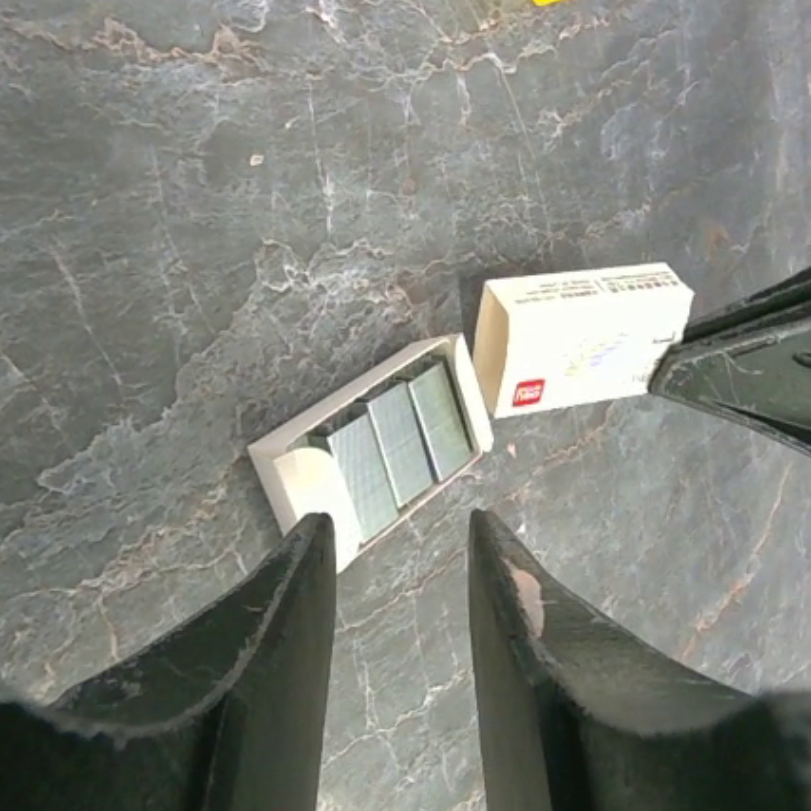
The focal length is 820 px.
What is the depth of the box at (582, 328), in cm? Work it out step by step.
Physical size ≈ 3.4 cm
Edge pixels: (577, 273), (590, 401)
Size in pixels = √((590 − 577)² + (401 − 273)²) = 129 px
Depth = focal length × physical size ÷ size in pixels = 820 × 3.4 ÷ 129 = 21.6 cm
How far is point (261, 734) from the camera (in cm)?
7.4
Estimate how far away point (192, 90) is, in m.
0.158
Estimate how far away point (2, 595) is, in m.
0.139
